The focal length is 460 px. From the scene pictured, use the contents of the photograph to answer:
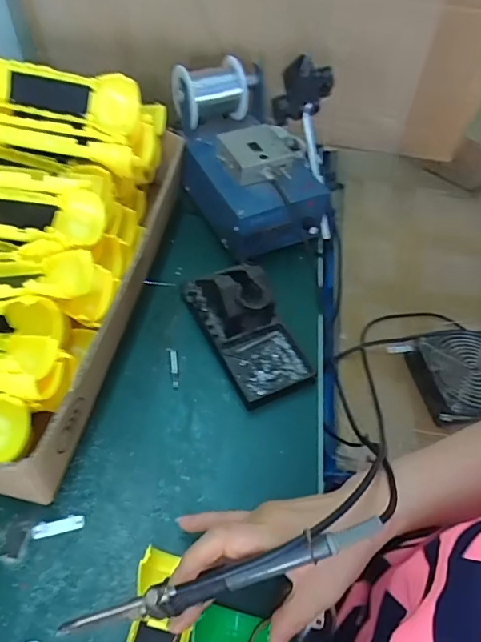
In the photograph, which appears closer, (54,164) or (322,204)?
(54,164)

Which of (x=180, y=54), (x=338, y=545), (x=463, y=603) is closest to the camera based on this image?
(x=463, y=603)

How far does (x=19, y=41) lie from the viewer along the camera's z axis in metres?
0.62

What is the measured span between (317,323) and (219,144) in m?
0.24

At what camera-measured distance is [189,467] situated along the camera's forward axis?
38.7cm

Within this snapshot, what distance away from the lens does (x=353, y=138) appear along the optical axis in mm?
702

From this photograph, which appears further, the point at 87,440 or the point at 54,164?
the point at 54,164

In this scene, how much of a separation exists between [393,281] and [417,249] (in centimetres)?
9.3

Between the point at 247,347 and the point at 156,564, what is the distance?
21.5 cm

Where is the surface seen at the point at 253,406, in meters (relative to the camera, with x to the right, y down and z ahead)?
(0.011, 0.080, 0.426)

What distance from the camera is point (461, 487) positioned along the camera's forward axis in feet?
1.03

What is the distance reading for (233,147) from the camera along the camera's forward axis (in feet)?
1.70

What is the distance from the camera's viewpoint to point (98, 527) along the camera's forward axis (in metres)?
0.35

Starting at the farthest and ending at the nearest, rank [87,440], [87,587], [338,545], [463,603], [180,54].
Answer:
[180,54]
[87,440]
[87,587]
[338,545]
[463,603]

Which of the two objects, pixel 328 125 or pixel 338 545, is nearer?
pixel 338 545

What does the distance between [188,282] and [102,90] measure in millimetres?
204

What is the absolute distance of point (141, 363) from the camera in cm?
45.5

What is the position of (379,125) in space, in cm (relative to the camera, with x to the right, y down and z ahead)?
(19.3, -27.2, 68.1)

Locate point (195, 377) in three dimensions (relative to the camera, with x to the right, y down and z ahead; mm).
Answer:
(-44, 56, 443)

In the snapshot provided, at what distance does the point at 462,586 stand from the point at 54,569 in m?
0.28

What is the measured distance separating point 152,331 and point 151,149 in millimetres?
209

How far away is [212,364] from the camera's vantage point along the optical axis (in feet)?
1.49

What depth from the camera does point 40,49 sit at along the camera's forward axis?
0.66m
